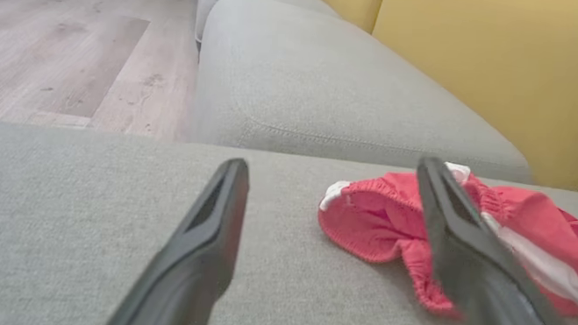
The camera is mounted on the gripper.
What distance is the yellow backrest at [559, 66] from the camera at? Answer in a sentence. The yellow backrest at [559, 66] sits about 75.4 cm away.
Is point [275, 95] nearer to the camera than point [270, 206], or the other way round? Answer in a sentence. The closer one is point [270, 206].
Of the two, point [230, 123] and point [481, 261], which one is farther back? Tell me briefly. Probably point [230, 123].
